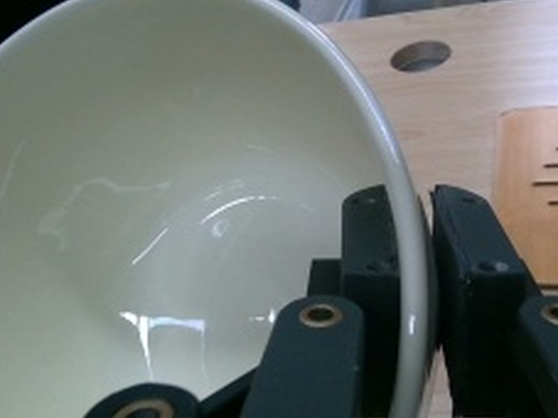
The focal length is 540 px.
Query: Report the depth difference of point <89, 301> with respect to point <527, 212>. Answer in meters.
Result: Approx. -0.07 m.
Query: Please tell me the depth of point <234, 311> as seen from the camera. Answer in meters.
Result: Approx. 0.17 m.
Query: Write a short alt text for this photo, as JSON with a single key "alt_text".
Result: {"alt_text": "A robot gripper holding the rim of a glossy cream bowl above a light wooden table"}
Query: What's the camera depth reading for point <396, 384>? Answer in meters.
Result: Approx. 0.07 m.
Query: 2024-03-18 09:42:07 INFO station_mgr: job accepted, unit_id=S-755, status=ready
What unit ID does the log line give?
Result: The unit ID in the log line is S-755.
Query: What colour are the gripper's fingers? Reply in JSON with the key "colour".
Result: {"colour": "black"}
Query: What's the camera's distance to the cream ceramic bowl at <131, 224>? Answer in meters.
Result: Approx. 0.19 m.
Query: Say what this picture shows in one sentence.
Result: A dark gripper pinches the rim of a large, shiny cream bowl, with a light wood surface and part of a slotted wooden item to the right.
